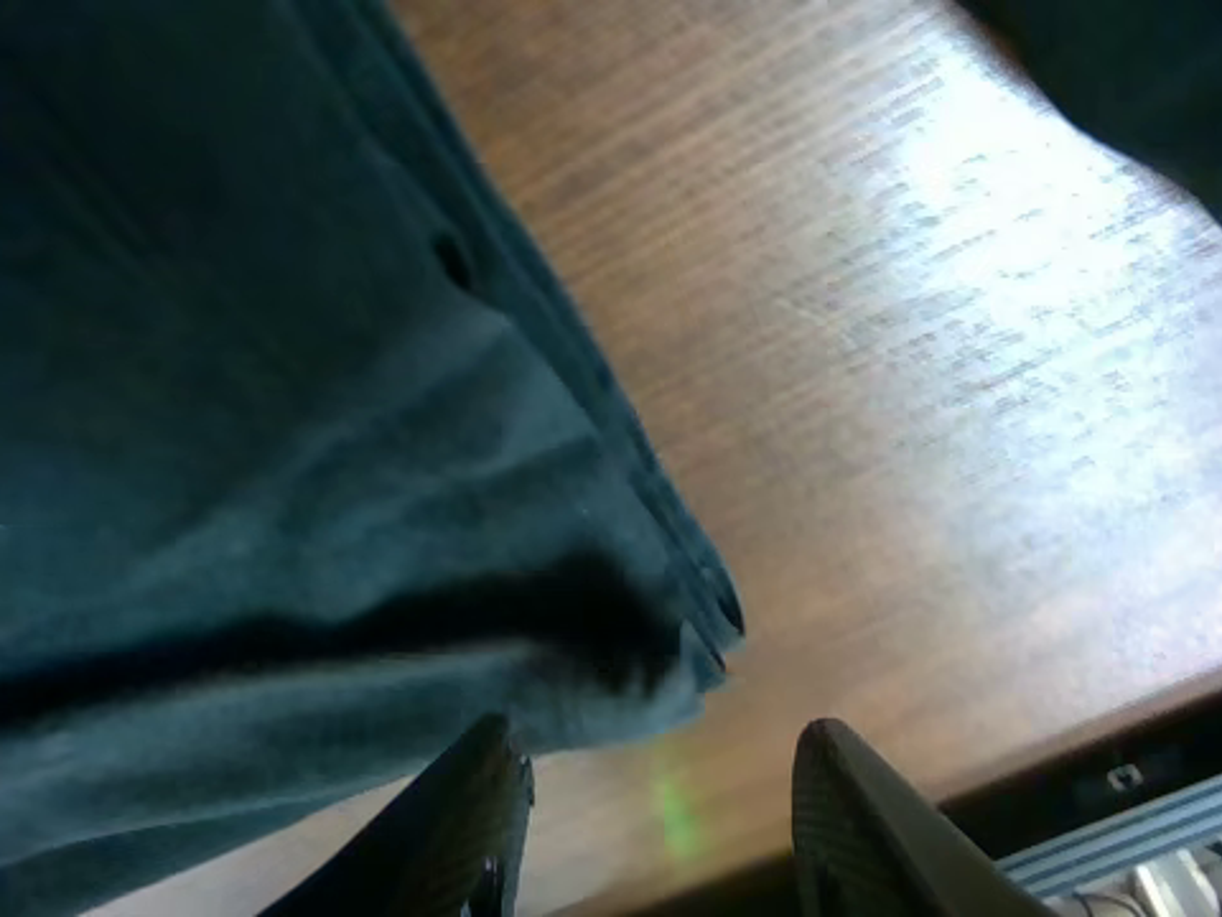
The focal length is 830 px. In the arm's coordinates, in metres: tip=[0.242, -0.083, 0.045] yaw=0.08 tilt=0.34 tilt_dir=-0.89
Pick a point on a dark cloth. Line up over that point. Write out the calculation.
Dark cloth: pixel (271, 526)
Going straight down, the gripper lands at: (597, 479)
Error right in the picture ~ -0.049 m
Error up in the picture ~ 0.001 m
Picture right, in the arm's axes = (cos(yaw), sin(yaw)) = (cos(0.08), sin(0.08)) = (0.997, 0.080)
Picture up, in the arm's axes = (-sin(yaw), cos(yaw)) = (-0.080, 0.997)
Move = error right * picture right + error up * picture up = -0.049 * (0.997, 0.080) + 0.001 * (-0.080, 0.997) = (-0.049, -0.003) m
Target = tip + move = (0.242, -0.083) + (-0.049, -0.003) = (0.193, -0.086) m
Distance to move = sqrt((-0.049)**2 + (-0.003)**2) = 0.049 m
Lined up already (within 0.02 m)? 0.049 >= 0.02, so no
